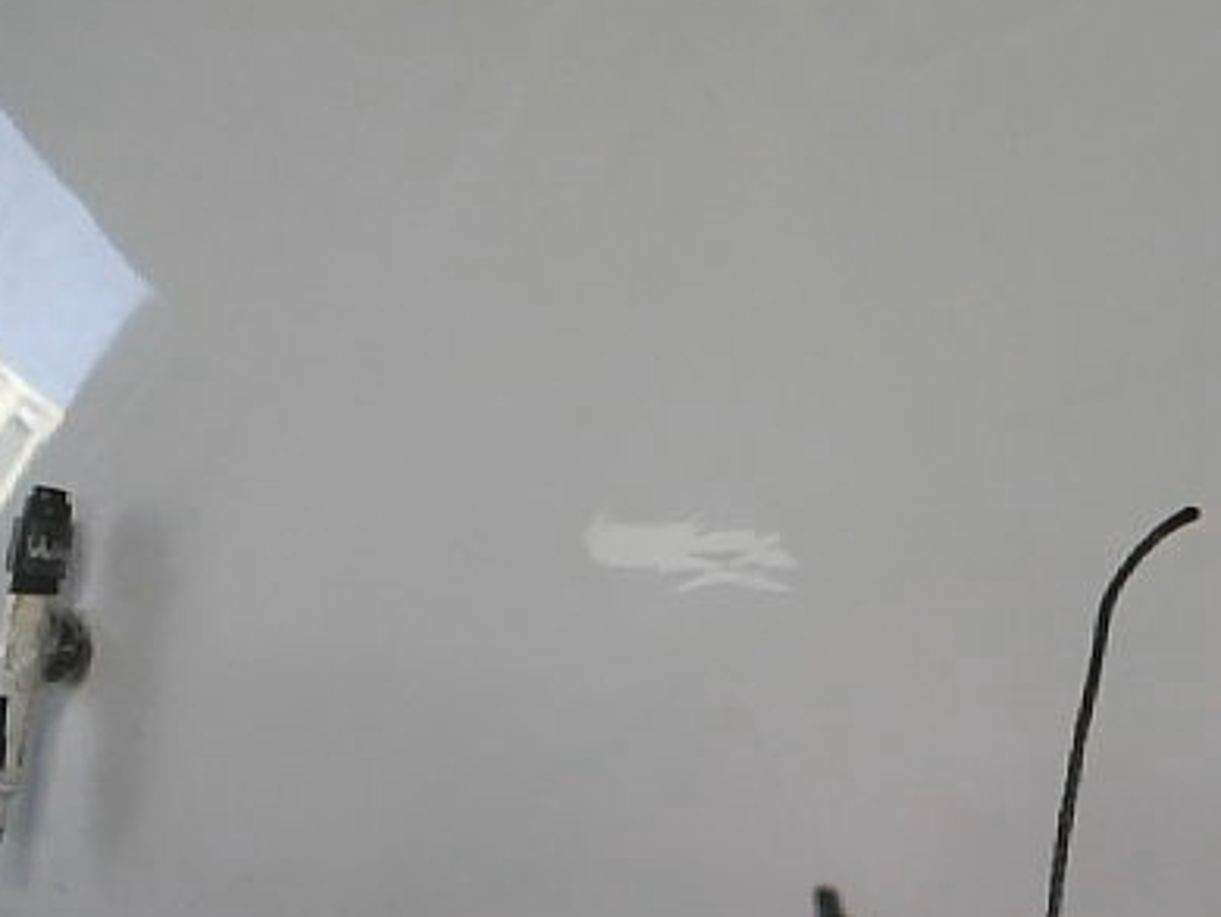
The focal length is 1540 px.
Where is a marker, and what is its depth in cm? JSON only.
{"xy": [42, 533], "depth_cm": 58.7}
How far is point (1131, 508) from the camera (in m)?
0.430
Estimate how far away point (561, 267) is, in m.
0.521
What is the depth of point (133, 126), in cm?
61.1
